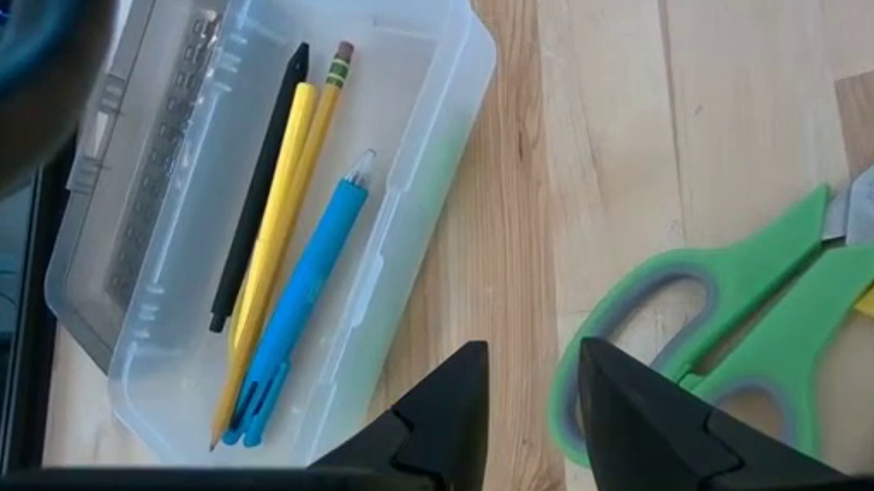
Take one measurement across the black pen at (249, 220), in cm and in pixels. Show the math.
Actual size ≈ 14.4 cm
Endpoints: (215, 332), (305, 44)
Size in pixels = √((305 - 215)² + (332 - 44)²) = 302 px
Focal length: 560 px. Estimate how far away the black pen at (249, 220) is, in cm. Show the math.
Distance from the camera = focal length · actual size / size in pixels = 560 · 14.4 / 302 = 26.7 cm
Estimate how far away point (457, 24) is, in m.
0.18
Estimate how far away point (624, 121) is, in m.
0.18
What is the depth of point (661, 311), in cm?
16.7
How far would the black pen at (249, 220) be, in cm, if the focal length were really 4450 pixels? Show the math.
Distance from the camera = focal length · actual size / size in pixels = 4450 · 14.4 / 302 = 212.2 cm
